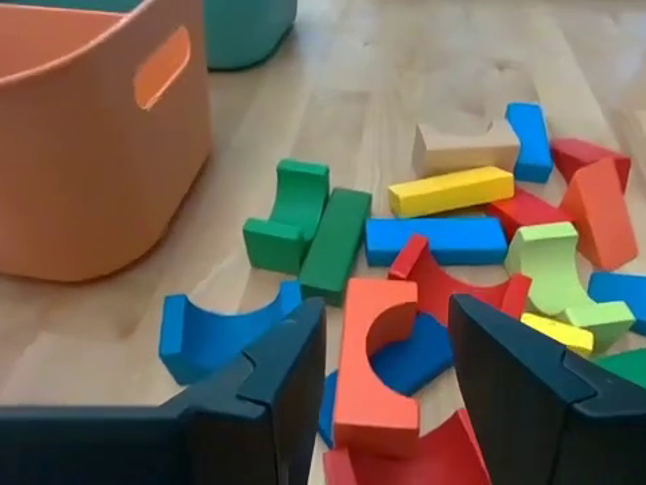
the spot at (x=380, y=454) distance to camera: 154 mm.
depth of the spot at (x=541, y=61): 395 mm.
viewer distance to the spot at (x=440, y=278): 221 mm.
